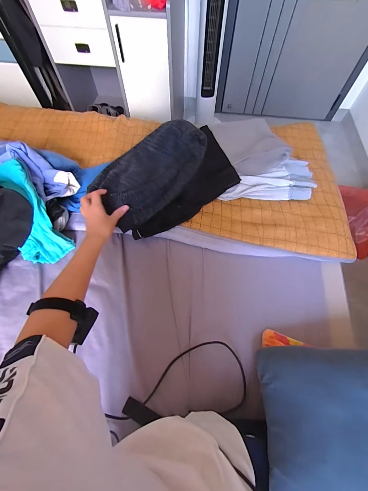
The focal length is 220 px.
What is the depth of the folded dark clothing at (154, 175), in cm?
66.6
